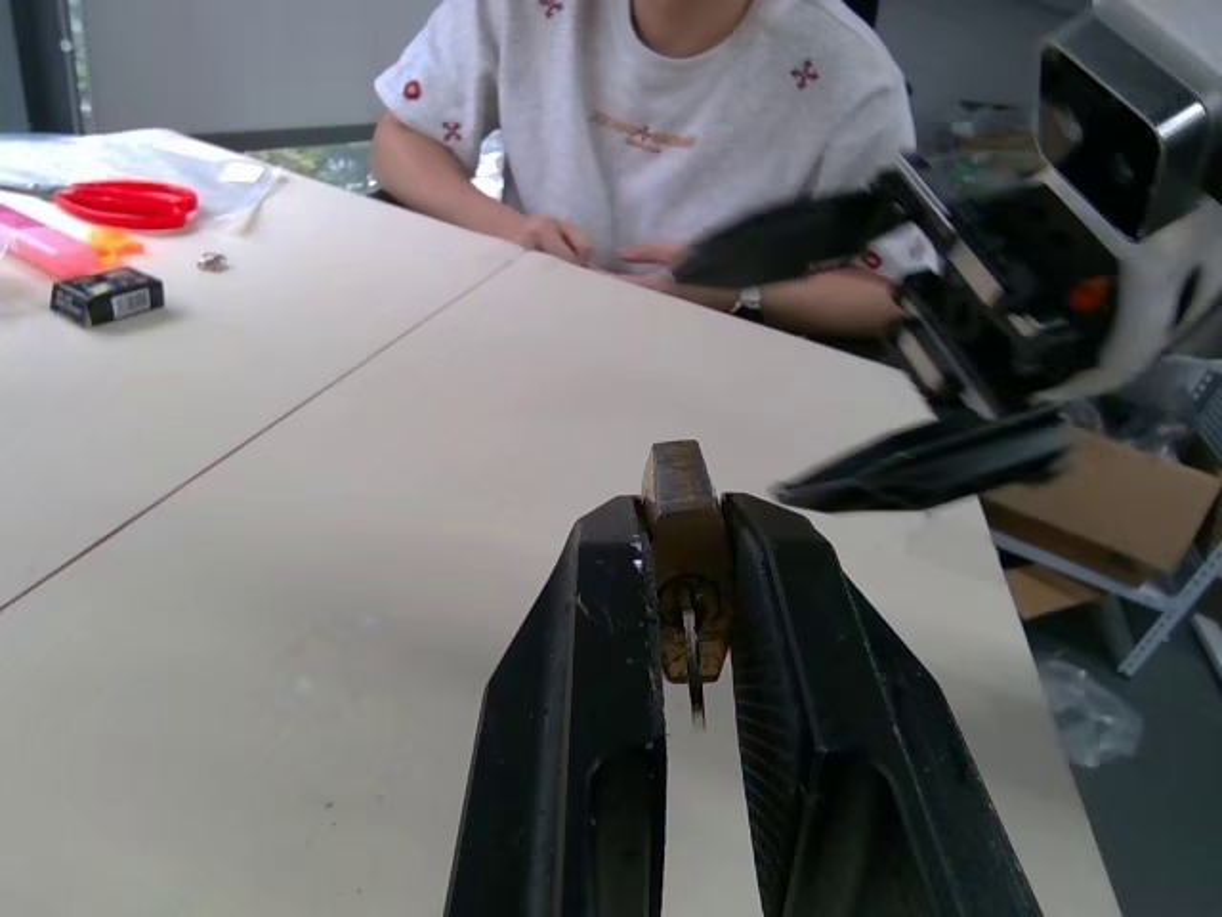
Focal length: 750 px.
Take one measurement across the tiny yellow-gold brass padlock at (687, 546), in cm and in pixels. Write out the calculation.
Real span: about 3.5 cm
Edge pixels: (673, 442), (706, 683)
Apparent span = sqrt((706 - 673)^2 + (683 - 442)^2) = 243 px
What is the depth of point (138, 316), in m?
0.396
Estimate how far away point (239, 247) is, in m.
0.493
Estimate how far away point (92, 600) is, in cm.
24.2
